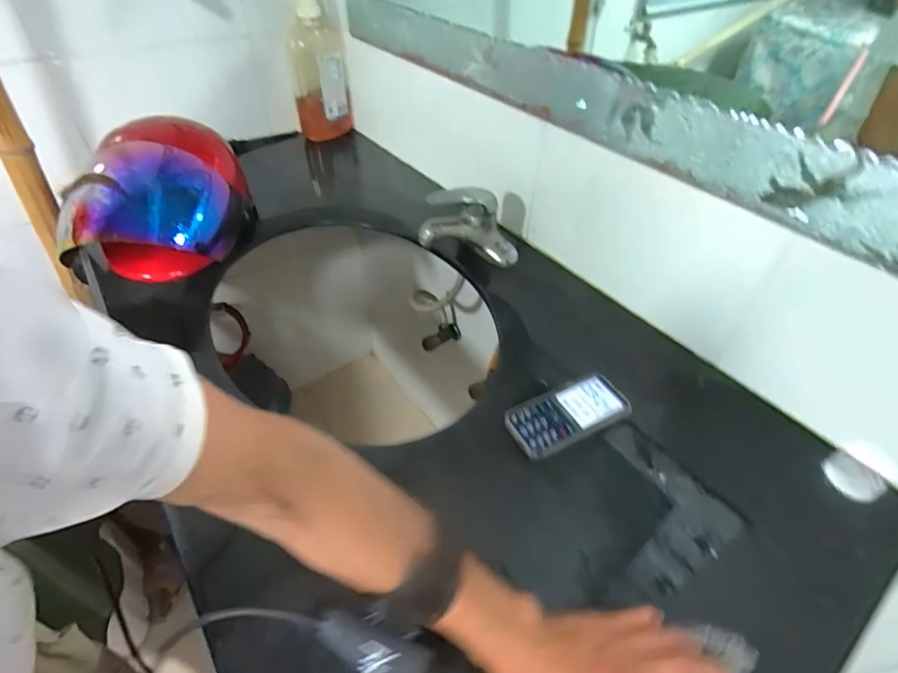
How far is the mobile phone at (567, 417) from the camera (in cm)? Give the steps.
Opposite edges: (515, 441), (618, 390)
Physical size parallel to the image plane ≈ 12.3 cm
Size in the image = sqrt((618 - 515)^2 + (441 - 390)^2) = 115 px
Focal length ≈ 460 px
Depth = focal length * physical size / size in the image = 460 * 12.3 / 115 = 49.2 cm
